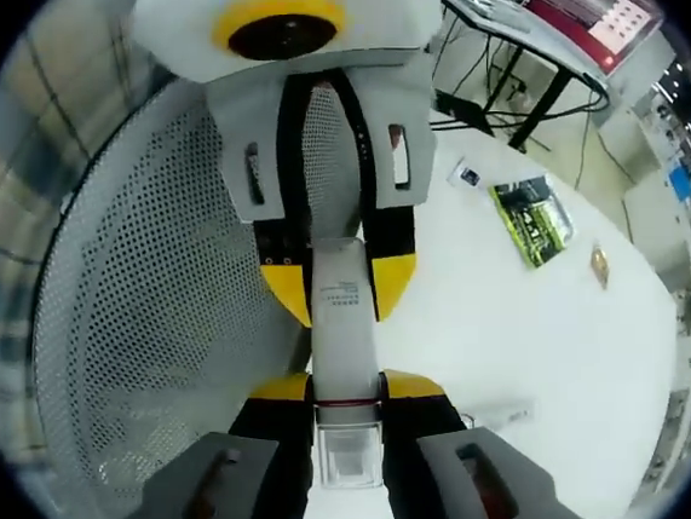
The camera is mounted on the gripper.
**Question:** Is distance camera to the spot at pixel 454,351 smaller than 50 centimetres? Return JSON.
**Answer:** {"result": true}

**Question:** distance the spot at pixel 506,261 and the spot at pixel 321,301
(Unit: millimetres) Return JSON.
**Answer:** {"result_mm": 231}

